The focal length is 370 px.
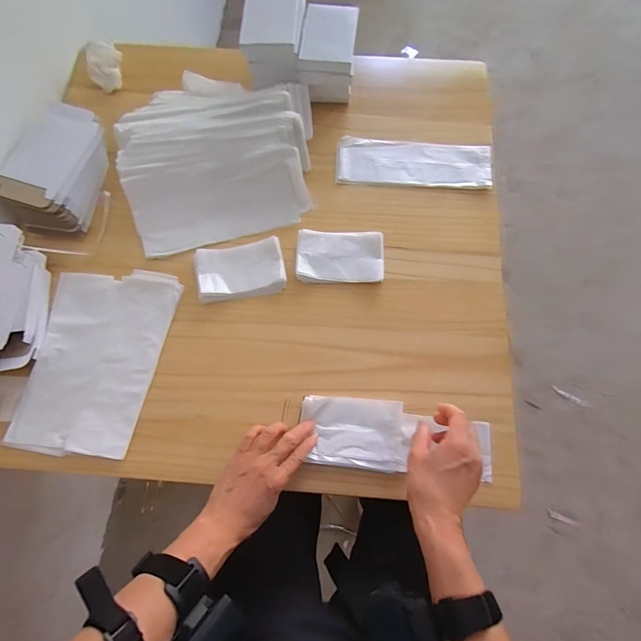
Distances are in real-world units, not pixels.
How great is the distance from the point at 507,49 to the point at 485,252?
1.11m

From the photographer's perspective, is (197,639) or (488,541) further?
(488,541)

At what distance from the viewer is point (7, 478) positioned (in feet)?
1.94

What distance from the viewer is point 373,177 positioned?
0.61 m

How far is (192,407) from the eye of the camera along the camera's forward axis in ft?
1.70

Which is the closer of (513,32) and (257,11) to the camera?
(257,11)

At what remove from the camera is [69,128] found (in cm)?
57.7

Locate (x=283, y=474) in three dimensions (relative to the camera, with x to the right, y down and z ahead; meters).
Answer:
(-0.042, 0.176, 0.426)

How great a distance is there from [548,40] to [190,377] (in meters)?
1.55

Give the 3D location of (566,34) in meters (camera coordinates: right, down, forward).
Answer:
(0.825, -0.959, 1.248)

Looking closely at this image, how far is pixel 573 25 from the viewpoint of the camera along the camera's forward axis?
1.26 meters

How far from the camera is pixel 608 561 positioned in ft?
2.70

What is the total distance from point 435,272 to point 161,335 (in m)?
0.41

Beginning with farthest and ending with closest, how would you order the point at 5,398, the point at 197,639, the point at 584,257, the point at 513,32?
the point at 513,32 → the point at 584,257 → the point at 5,398 → the point at 197,639

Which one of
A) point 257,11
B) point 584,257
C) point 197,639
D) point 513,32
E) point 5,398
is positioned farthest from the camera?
point 513,32

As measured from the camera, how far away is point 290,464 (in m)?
0.44

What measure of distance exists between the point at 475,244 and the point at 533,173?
841 mm

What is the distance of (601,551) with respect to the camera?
82.9 centimetres

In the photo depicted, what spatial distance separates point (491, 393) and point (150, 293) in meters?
0.50

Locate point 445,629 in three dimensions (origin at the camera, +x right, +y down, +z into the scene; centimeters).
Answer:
(9.9, 24.6, 29.7)

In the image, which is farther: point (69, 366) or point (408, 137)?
point (408, 137)

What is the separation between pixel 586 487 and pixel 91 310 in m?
1.09

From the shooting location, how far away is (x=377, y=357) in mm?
518
